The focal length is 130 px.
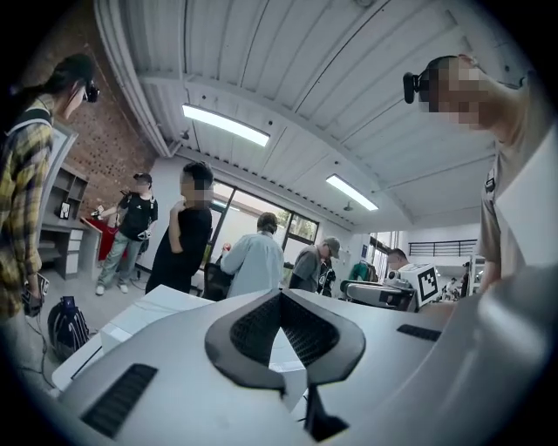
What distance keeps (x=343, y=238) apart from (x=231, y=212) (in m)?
3.534

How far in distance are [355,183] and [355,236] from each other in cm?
266.2

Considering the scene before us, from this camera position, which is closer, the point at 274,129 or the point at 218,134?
the point at 274,129

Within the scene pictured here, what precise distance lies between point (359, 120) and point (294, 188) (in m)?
2.146

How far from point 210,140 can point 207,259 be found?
2.617 metres

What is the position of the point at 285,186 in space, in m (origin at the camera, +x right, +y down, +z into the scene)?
(0.160, -0.938, 3.257)

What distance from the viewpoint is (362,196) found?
6.473 feet

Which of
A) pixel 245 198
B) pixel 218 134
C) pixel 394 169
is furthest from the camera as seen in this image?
pixel 245 198

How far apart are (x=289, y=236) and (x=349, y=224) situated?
84.80 inches

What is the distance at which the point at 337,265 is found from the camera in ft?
10.815

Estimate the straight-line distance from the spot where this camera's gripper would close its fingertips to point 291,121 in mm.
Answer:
1740

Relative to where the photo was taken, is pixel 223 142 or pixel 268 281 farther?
pixel 223 142

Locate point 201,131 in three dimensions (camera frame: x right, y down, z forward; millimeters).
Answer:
(-1470, -1750, 1989)

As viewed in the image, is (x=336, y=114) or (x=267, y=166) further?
(x=267, y=166)

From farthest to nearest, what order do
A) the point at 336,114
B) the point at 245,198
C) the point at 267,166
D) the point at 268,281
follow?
the point at 245,198, the point at 267,166, the point at 336,114, the point at 268,281

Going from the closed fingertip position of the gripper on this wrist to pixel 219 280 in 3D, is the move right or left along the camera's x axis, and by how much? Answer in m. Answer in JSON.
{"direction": "left", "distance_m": 0.590}

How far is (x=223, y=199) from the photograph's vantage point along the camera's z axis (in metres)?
3.159

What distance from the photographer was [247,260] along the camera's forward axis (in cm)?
88.9

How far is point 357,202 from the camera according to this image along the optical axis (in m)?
2.887

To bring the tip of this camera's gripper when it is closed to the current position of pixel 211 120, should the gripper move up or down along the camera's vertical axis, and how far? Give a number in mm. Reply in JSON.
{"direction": "up", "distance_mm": 1360}

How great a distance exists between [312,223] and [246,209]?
200.9cm

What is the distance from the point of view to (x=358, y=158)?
5.578 ft

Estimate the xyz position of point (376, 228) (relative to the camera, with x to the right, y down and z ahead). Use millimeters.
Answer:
(2849, 145, 3359)

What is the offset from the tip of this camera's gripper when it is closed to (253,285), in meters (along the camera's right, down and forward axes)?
(-0.190, 0.380, 0.756)

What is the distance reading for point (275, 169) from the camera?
105.02 inches

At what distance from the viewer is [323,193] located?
3.045m

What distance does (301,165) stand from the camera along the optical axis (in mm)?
2307
